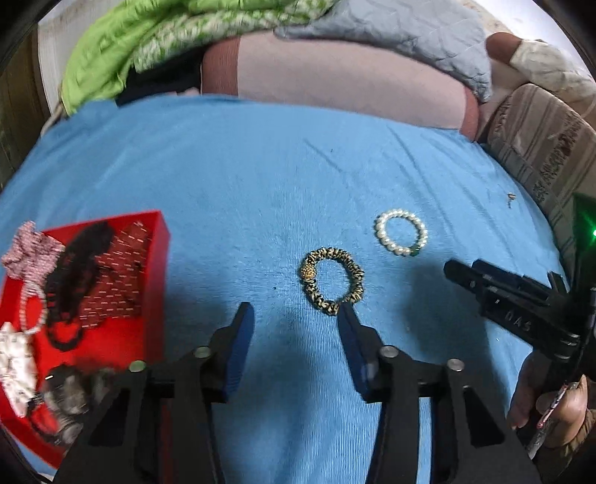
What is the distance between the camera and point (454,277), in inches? 6.3
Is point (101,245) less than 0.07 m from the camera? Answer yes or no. No
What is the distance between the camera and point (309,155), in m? 0.299
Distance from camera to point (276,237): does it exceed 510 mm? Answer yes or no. No
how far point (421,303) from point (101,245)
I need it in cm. 29.7
